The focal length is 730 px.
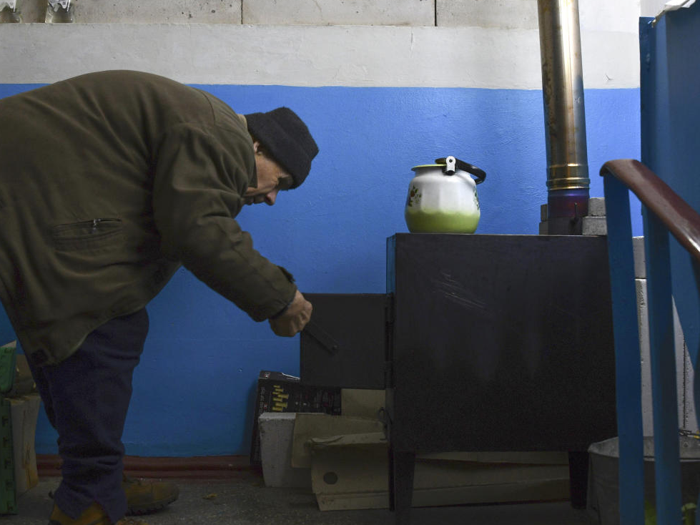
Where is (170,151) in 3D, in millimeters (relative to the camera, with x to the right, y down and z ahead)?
(-376, -233, 1519)

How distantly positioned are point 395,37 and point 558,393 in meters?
1.32

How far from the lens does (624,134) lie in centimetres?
251

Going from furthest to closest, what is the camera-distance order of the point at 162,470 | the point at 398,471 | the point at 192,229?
the point at 162,470, the point at 398,471, the point at 192,229

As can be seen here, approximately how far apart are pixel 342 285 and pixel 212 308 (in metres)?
0.45

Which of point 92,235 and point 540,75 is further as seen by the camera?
point 540,75

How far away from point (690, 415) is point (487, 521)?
0.63m

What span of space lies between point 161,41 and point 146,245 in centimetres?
114

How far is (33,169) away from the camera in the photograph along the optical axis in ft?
4.93

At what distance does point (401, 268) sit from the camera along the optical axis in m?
1.89

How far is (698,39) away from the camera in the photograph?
1.46m

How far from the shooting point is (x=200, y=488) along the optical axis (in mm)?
2296

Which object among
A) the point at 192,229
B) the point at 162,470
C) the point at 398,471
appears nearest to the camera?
the point at 192,229

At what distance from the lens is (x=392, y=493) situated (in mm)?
2071

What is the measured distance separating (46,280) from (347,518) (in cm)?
107

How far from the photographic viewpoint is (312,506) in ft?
6.98

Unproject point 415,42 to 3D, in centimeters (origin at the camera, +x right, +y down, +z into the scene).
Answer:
(22, -76, 251)

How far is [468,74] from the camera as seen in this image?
98.9 inches

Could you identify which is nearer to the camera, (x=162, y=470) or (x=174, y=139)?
(x=174, y=139)

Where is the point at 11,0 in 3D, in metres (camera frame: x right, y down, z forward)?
(-1.15, -0.89, 2.46)

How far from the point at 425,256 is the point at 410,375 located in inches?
12.3

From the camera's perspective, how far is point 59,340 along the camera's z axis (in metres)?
1.49

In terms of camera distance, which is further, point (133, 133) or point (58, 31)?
point (58, 31)
